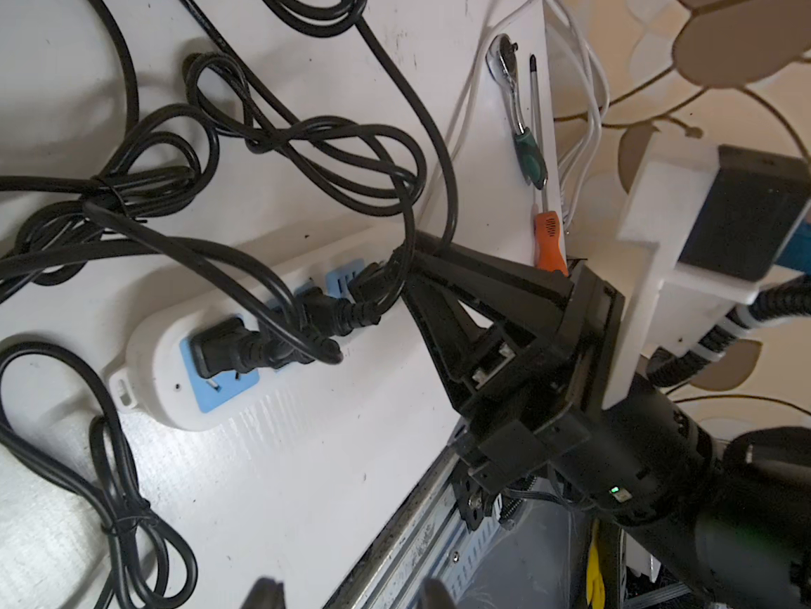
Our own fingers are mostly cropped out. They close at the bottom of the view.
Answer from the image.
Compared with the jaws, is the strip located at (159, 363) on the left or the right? Left
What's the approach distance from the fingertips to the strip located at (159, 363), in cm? About 10.4 centimetres
